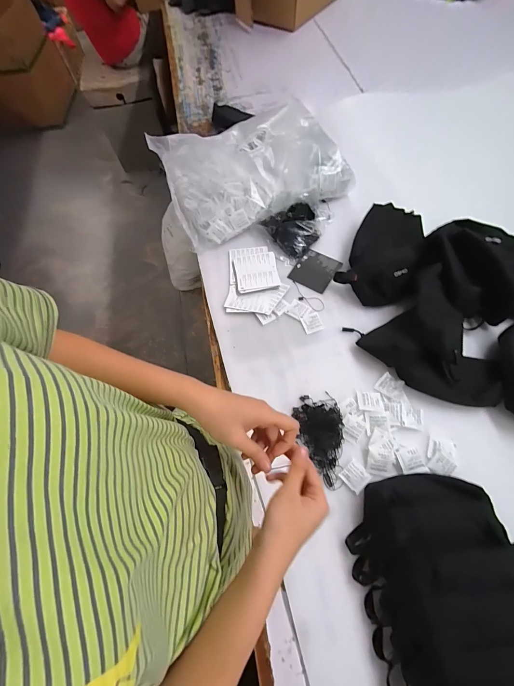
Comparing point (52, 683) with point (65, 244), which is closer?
point (52, 683)

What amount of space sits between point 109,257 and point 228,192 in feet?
4.590

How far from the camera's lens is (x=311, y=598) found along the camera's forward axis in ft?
1.421

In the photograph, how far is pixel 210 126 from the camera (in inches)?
37.84

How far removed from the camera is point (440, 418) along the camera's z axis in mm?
522

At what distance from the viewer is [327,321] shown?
2.034ft

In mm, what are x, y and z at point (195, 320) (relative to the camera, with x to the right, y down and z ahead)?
(-318, -119, 1561)

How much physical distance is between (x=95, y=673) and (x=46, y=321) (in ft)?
0.910

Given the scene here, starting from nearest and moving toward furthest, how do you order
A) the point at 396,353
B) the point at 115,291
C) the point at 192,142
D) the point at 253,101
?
the point at 396,353 → the point at 192,142 → the point at 253,101 → the point at 115,291

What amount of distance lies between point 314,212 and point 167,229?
3.205 feet

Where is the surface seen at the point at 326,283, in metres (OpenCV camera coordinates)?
(0.153, -0.131, 0.661)

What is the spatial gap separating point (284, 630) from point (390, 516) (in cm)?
21.5

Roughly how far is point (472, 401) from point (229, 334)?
0.458 meters

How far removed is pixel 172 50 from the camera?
50.05 inches

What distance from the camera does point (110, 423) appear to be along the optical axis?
223 mm

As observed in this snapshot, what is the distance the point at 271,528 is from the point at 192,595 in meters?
0.093

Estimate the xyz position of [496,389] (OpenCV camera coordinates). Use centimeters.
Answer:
(41.5, 8.0, 52.3)

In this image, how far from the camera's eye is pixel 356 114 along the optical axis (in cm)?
102.4

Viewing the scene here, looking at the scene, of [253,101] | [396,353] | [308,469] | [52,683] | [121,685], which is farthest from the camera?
[253,101]

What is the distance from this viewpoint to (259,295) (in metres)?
0.651

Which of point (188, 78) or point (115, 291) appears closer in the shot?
point (188, 78)

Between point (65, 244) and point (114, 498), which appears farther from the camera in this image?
point (65, 244)

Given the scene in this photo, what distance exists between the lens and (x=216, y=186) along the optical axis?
0.707 metres
